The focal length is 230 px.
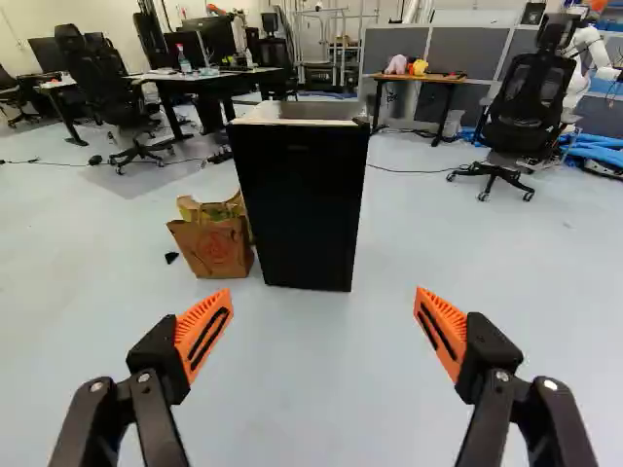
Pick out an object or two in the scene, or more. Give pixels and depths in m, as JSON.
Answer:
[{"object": "small dark scrap", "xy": [172, 258], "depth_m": 1.355}, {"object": "wheeled chair", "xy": [102, 92], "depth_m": 1.713}, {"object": "pale floor", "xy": [320, 390], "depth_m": 0.840}, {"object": "black office chair", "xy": [525, 107], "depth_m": 1.486}, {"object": "black fridge", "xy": [300, 204], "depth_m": 0.861}, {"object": "brown paper bag", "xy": [209, 248], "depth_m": 1.163}]

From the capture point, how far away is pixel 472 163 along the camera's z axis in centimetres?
218.4

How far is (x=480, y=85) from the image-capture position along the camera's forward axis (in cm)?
264.5

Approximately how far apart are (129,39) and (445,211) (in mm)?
7185

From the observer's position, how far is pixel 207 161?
2.409 m

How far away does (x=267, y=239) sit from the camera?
3.257ft

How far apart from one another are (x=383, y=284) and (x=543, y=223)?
1.352 meters

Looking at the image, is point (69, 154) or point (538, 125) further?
point (69, 154)

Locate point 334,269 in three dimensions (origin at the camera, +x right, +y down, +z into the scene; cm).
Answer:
(5.9, 11.5, 105.9)

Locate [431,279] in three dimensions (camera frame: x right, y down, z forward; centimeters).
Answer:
(58.5, 19.0, 122.8)

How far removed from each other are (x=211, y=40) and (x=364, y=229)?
230.9cm

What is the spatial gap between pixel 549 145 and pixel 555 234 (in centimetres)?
66.4

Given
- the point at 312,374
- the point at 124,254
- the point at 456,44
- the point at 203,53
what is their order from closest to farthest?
the point at 312,374
the point at 124,254
the point at 203,53
the point at 456,44

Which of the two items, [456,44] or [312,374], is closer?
[312,374]

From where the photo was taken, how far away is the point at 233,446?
719 mm

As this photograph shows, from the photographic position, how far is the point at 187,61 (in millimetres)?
2106

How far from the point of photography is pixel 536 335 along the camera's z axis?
0.992 meters

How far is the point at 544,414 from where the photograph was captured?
90 millimetres
